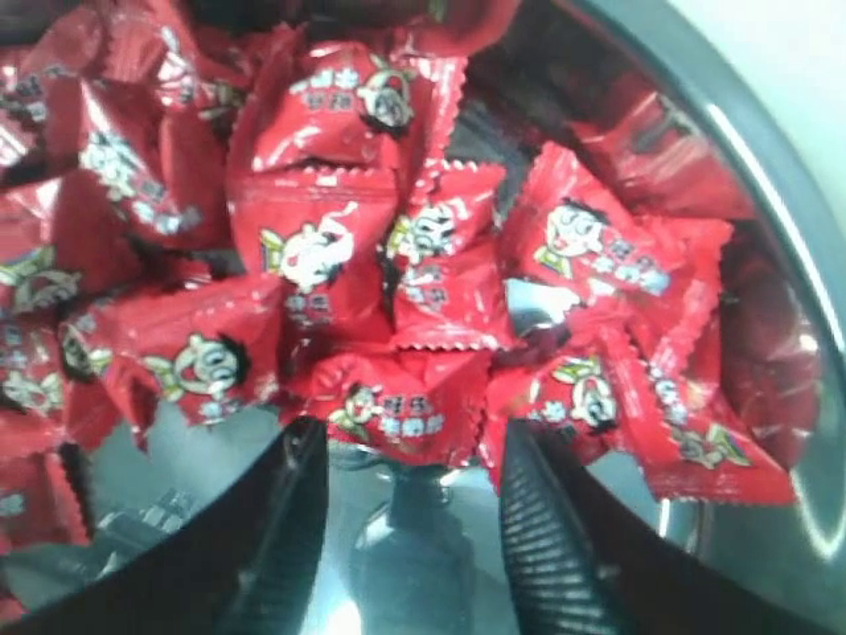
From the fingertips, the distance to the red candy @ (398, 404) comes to 1.2 cm.
